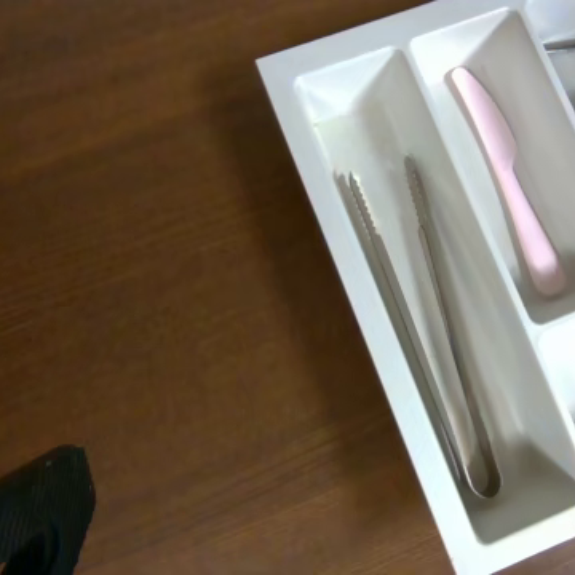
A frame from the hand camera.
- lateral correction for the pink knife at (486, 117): 105 mm to the right.
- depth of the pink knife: 371 mm.
